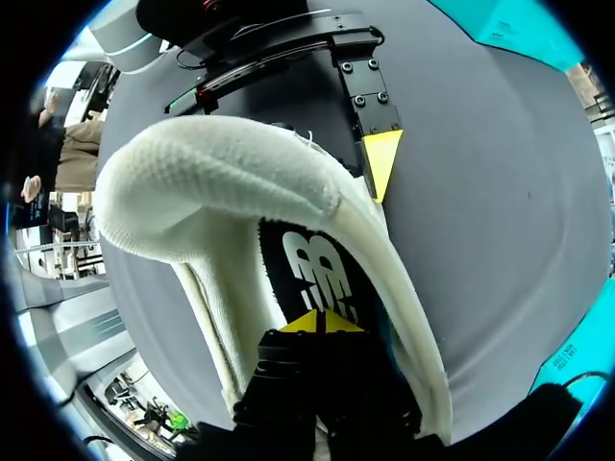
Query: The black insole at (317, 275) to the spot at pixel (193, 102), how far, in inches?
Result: 4.8 in
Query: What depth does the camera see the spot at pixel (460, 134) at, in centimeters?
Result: 10.8 cm
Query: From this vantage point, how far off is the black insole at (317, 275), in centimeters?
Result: 10.3 cm
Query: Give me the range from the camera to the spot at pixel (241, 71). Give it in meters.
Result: 0.079 m
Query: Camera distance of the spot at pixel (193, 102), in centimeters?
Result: 7.8 cm
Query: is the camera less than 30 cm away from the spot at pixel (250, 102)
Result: yes
